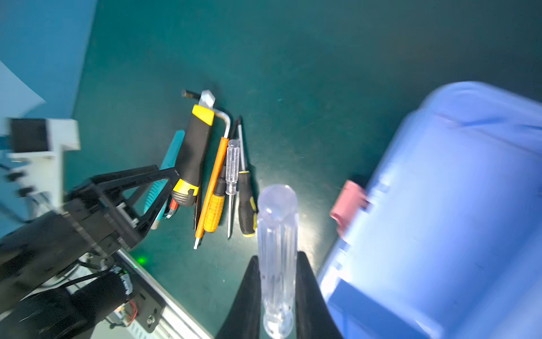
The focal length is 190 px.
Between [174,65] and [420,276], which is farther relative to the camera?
[174,65]

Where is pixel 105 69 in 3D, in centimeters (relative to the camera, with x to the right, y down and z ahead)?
(-30.0, -15.3, 34.2)

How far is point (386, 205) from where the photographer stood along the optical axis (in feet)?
0.730

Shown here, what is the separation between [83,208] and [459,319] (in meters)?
0.409

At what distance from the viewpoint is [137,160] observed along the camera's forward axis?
1.100 ft

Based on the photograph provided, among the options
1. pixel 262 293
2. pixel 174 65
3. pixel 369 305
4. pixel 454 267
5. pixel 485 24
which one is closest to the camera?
pixel 262 293

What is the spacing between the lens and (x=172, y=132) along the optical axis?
30.8 centimetres

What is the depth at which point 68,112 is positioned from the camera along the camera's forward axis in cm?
37.6

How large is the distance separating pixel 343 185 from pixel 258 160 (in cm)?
11.7

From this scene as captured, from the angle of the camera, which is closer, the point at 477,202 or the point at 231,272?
the point at 477,202

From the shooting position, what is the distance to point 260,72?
25.6 cm

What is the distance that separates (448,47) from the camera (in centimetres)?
19.6

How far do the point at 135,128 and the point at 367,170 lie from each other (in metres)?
0.373

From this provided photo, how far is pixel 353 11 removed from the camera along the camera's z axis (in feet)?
0.715

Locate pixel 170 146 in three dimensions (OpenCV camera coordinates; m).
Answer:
(-0.159, -0.020, 0.298)

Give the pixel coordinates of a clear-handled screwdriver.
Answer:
(277, 249)

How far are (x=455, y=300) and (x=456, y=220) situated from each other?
3.36 inches

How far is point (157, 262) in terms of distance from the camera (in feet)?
1.122
